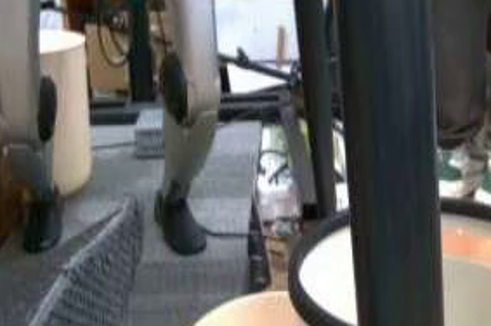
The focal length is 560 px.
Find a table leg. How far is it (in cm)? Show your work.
Location: (384, 191)
Edges: (349, 192), (437, 187)
Span in pixels = sqrt((437 - 349)**2 + (192 - 187)**2) = 88 px
True span ~ 4.4 cm
Depth = focal length * true span / span in pixels = 560 * 4.4 / 88 = 28.0 cm
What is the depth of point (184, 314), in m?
0.984
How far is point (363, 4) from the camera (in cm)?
25.2
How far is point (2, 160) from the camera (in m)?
1.147
